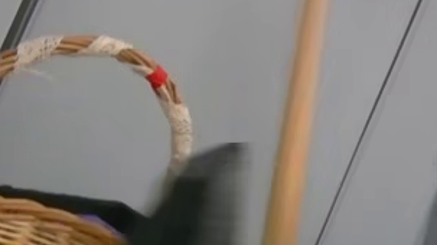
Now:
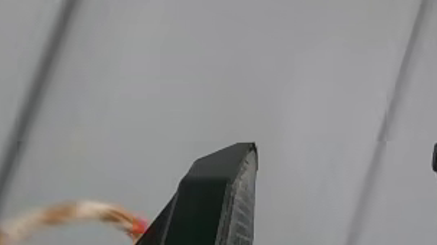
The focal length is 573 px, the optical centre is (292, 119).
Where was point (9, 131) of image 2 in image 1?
[15, 13]
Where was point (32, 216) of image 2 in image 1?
[46, 45]
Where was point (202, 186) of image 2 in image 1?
on the gripper
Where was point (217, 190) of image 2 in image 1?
on the gripper
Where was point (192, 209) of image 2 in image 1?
on the gripper
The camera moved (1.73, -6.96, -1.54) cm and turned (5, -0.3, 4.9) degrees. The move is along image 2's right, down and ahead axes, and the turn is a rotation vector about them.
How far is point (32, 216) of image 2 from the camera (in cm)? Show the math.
Match in image 1: (46, 45)
Lens distortion: small
Without the rotation = (46, 45) rotated by (-5, 0.3, -4.9) degrees = (48, 116)
Disparity in y = 116 - 216 = -100 px
Pixels from centre = 116 - 119 = -3 px
Depth = (focal length × move down - pixels from centre × move ahead) / disparity = (573 × (-6.96) - (-3) × (-1.54)) / (-100) = (-3988.08 - 4.62) / (-100) = -3992.7 / (-100) = 39.9 cm
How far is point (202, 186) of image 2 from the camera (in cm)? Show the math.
Match in image 1: it moves with the camera, so can't triangulate
Depth ≈ 7.9 cm
